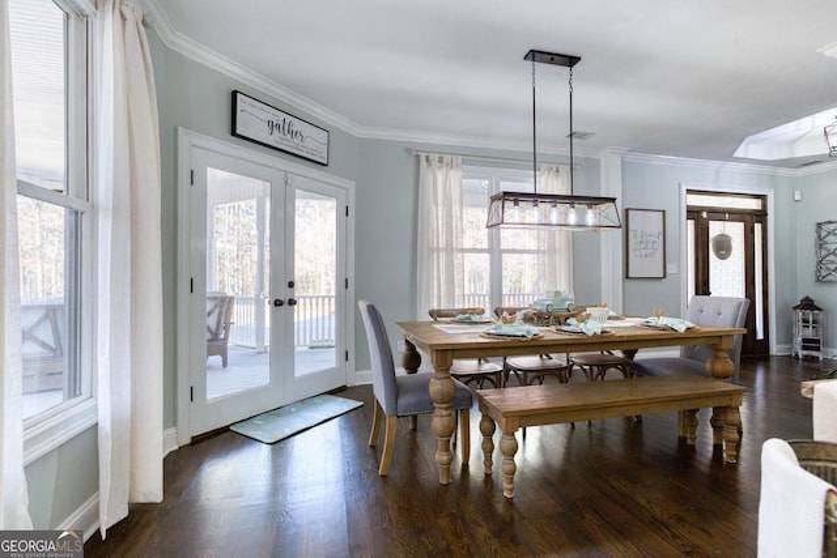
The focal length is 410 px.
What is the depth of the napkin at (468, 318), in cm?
299.3
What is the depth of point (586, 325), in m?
2.43
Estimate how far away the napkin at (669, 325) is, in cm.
265.2
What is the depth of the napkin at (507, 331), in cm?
233.0
